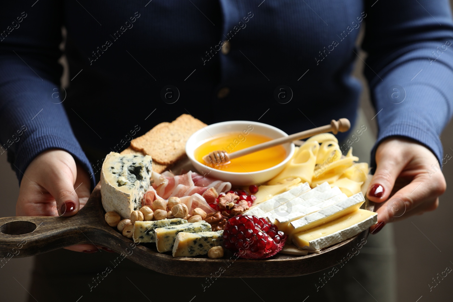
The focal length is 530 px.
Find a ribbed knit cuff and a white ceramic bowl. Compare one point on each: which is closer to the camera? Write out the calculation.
Ribbed knit cuff: pixel (45, 145), depth ≈ 53.5 cm
White ceramic bowl: pixel (239, 129), depth ≈ 59.8 cm
Comparison: 53.5 < 59.8
Closer to the camera: ribbed knit cuff
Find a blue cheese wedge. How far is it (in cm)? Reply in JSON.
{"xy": [124, 182], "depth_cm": 48.7}
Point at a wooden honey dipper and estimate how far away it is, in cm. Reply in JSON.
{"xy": [288, 139], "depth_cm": 55.6}
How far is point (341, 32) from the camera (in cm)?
60.9
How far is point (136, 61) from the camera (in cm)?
59.6
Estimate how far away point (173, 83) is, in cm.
61.3
